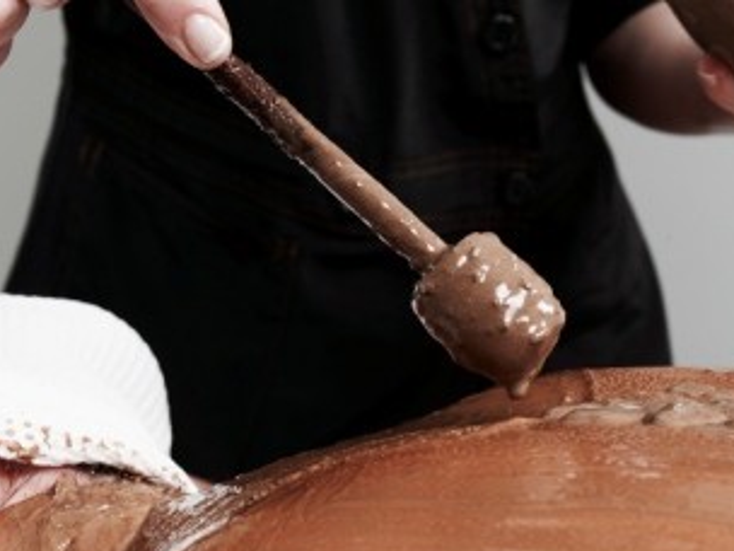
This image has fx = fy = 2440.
> Width across the wooden brush handle at (329, 165), please. Roughly is fine.
11 millimetres.
> In this picture, how far from the camera is the wooden brush handle at (329, 165)? Roughly is fine.
743 millimetres.
